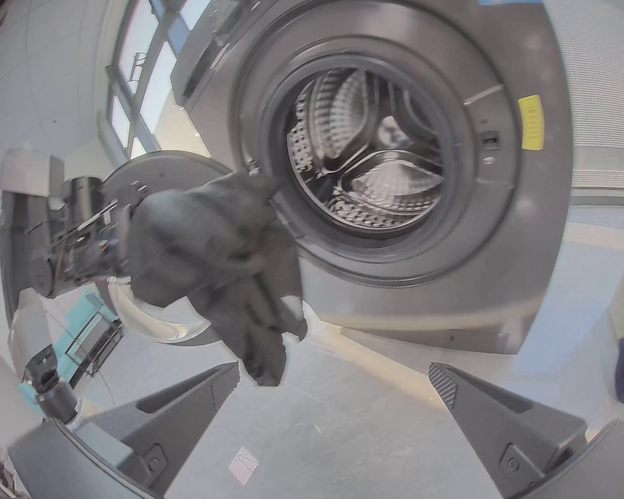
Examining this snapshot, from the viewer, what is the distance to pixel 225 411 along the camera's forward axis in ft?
1.778

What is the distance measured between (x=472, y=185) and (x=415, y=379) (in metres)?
0.442

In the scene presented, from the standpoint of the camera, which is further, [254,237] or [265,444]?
[265,444]

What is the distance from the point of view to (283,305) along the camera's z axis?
19.8 cm

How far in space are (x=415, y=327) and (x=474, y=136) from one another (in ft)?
1.330

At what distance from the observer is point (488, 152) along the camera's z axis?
0.162 meters

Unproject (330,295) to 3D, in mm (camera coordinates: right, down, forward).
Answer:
(49, 120, 524)

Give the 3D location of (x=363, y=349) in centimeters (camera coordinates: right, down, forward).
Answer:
(14.6, 28.7, 53.6)

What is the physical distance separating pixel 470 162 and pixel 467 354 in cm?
44.5

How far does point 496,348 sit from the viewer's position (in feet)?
1.027

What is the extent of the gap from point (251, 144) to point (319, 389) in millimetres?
611

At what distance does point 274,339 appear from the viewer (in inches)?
8.05

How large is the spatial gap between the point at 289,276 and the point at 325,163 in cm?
52.5

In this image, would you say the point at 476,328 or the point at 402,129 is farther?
the point at 402,129

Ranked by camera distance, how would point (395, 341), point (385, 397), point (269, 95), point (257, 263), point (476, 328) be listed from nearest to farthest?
1. point (257, 263)
2. point (269, 95)
3. point (476, 328)
4. point (385, 397)
5. point (395, 341)

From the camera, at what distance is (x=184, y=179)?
0.339 m

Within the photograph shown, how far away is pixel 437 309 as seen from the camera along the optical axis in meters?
0.346

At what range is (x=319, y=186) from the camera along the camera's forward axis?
1.930 ft

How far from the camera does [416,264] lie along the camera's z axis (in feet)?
1.040

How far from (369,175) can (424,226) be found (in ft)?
1.174

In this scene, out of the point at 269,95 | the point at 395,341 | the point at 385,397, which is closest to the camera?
the point at 269,95

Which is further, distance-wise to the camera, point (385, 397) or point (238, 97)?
point (385, 397)

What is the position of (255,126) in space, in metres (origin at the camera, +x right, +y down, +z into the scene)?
(-0.098, -0.211, 0.318)
